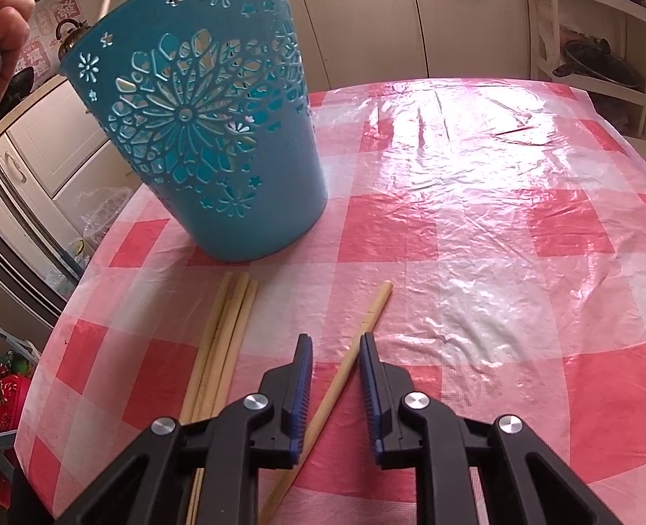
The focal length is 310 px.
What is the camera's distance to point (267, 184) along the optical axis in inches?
5.92

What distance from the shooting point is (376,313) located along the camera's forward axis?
5.41 inches

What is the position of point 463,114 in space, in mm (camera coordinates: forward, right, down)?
(234, 126, -137)

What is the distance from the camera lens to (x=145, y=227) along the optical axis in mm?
252

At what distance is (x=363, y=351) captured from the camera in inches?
4.44

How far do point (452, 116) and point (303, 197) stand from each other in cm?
16.9

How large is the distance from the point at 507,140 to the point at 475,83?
0.131 m

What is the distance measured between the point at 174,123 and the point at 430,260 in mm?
137

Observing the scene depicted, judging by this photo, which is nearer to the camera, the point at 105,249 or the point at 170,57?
the point at 170,57

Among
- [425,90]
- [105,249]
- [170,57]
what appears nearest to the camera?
[170,57]

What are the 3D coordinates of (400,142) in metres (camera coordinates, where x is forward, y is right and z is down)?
(0.226, 0.062, -0.097)

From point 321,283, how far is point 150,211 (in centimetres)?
21.3

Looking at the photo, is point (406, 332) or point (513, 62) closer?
point (406, 332)

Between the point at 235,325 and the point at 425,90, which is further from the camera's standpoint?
the point at 425,90

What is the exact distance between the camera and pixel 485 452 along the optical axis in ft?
0.199

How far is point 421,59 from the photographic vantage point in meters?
0.824

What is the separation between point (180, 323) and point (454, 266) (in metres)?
0.158

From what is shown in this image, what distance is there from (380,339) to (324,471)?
0.062 m

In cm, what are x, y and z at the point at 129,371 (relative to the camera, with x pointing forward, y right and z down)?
(15.3, -12.1, 6.6)

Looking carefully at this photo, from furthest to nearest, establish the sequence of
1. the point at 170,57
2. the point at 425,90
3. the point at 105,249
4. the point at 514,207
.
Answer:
the point at 425,90 → the point at 105,249 → the point at 514,207 → the point at 170,57

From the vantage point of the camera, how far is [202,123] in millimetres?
113

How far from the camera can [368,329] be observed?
133 mm

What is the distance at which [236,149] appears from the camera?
12.9 centimetres
